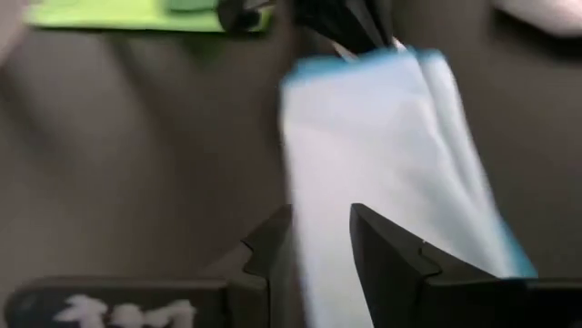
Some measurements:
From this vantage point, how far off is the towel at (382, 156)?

18.1 centimetres

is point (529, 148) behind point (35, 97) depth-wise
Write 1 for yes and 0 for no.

0

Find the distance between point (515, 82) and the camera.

20.2 centimetres

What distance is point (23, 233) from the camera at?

19.3 centimetres

